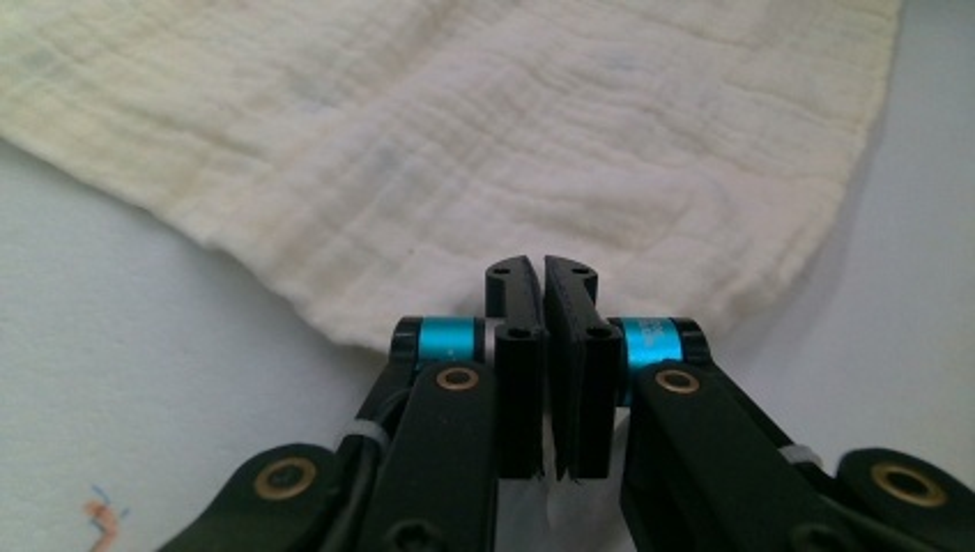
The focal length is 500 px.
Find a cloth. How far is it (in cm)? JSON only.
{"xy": [516, 139], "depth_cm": 15.0}
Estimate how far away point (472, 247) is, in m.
0.13
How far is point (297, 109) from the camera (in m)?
0.15
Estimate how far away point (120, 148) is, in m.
0.14
